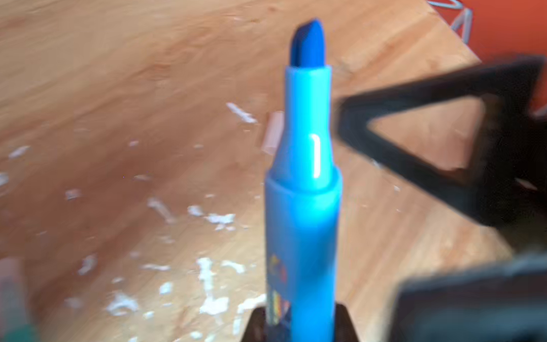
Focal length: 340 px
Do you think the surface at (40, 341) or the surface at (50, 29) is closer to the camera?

The surface at (40, 341) is nearer.

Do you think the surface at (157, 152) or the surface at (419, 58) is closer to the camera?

The surface at (157, 152) is nearer.

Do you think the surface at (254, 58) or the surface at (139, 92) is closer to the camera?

The surface at (139, 92) is nearer.

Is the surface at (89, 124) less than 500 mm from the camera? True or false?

true

